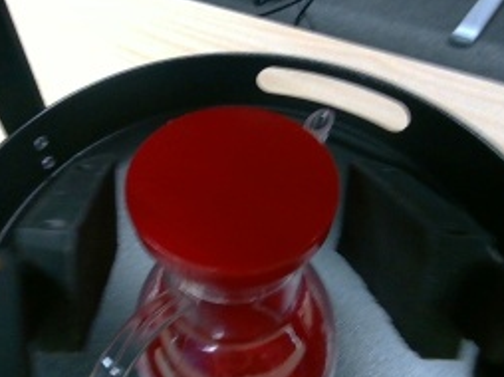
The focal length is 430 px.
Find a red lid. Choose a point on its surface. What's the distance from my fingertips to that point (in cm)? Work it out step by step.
Where the fingertips would meet: pixel (225, 183), depth ~ 11.2 cm
Red lid: pixel (231, 185), depth ~ 8.0 cm
Forward = object depth - fingertip depth = 8.0 - 11.2 = -3.2 cm
Right of the fingertips ~ -0.2 cm
Down from the fingertips ~ -0.2 cm
Distance = sqrt(forward**2 + right**2 + down**2) = sqrt((-3.2)**2 + (-0.2)**2 + (-0.2)**2) = 3.2 cm
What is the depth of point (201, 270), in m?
0.07
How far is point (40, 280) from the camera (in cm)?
7.0
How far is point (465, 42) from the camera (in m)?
1.40
